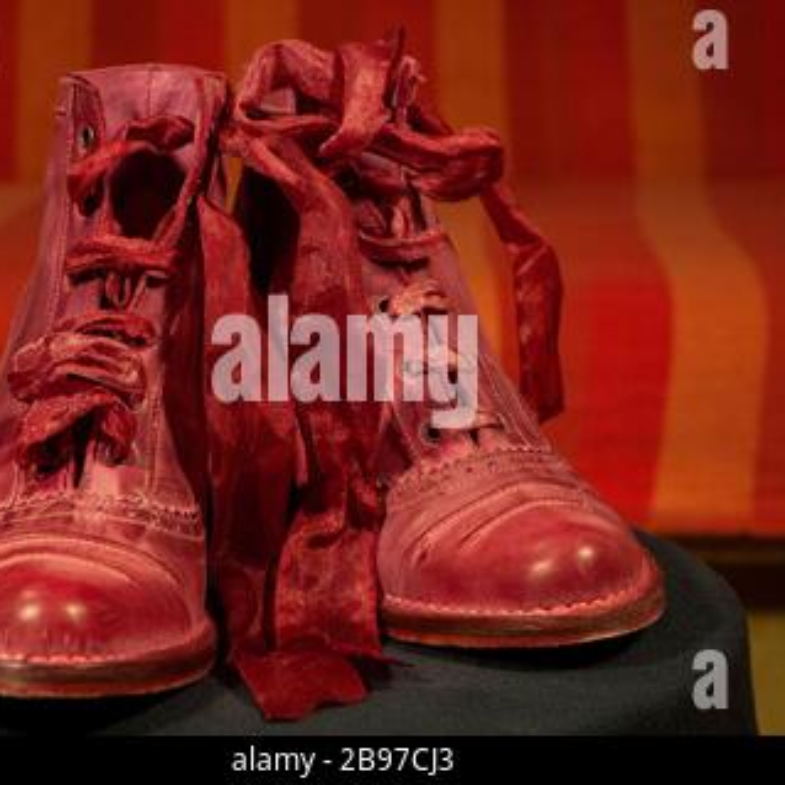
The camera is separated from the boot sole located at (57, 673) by 68 centimetres.
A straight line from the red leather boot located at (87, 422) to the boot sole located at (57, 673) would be 10 centimetres long.
